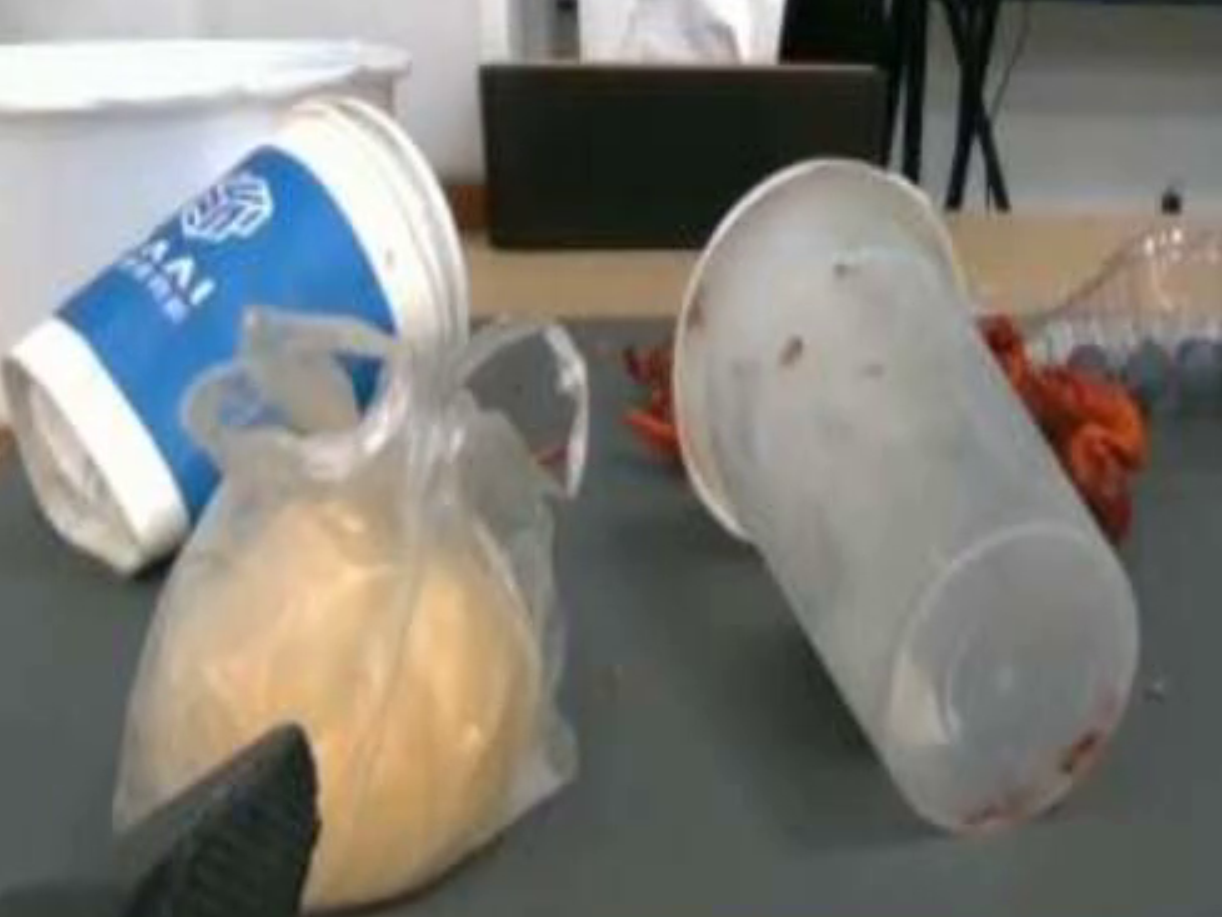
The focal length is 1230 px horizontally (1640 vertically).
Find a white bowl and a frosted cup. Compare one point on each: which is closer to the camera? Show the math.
White bowl: pixel (1, 171), depth ≈ 38.7 cm
Frosted cup: pixel (858, 438), depth ≈ 26.7 cm
Compare the depths: 26.7 < 38.7
Closer: frosted cup
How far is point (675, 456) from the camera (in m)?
0.433
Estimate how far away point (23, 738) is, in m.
0.282
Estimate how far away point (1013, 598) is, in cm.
23.7
